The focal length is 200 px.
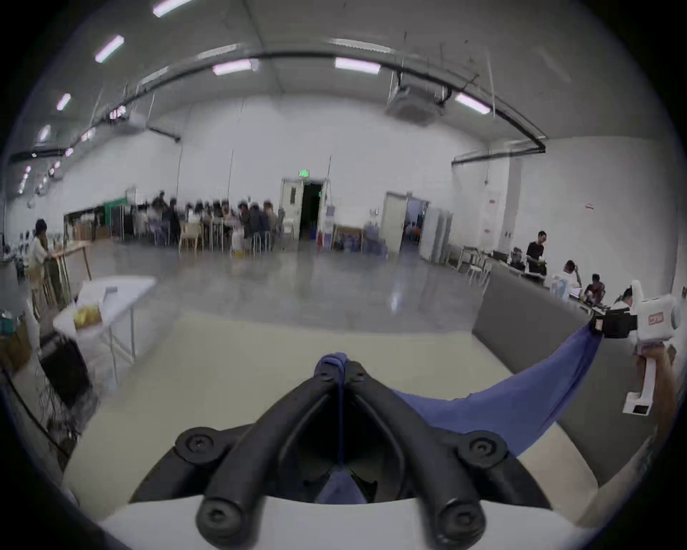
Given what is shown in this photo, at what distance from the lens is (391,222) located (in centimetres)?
702.7

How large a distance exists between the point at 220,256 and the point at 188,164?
5021 millimetres

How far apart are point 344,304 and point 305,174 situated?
5296 mm

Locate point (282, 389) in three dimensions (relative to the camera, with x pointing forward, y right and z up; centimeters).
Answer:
(70.2, -24.0, -44.9)

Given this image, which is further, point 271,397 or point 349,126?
point 349,126

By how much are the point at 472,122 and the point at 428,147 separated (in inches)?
81.92

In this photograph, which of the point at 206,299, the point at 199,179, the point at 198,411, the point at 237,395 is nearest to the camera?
the point at 198,411

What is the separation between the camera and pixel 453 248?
7.030 metres

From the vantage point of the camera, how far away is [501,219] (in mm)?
5924

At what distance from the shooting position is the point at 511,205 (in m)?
5.613

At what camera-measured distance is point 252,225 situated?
13.625ft

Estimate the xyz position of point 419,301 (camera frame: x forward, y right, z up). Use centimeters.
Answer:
(325.7, 128.6, -43.3)

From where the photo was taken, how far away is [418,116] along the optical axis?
2.967m

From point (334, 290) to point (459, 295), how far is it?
104.38 inches

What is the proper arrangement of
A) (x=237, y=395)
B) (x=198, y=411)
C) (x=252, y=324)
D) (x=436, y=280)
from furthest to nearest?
(x=436, y=280) → (x=252, y=324) → (x=237, y=395) → (x=198, y=411)

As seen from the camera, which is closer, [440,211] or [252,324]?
[252,324]

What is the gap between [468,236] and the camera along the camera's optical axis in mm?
7328

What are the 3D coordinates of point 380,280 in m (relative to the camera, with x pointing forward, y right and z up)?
(4.138, 0.761, -0.087)

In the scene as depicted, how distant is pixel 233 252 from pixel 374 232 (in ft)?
14.243

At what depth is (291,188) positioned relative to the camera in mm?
6423

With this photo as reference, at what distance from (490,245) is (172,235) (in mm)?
10494

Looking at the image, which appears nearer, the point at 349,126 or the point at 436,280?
the point at 436,280

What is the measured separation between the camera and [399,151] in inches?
244.08
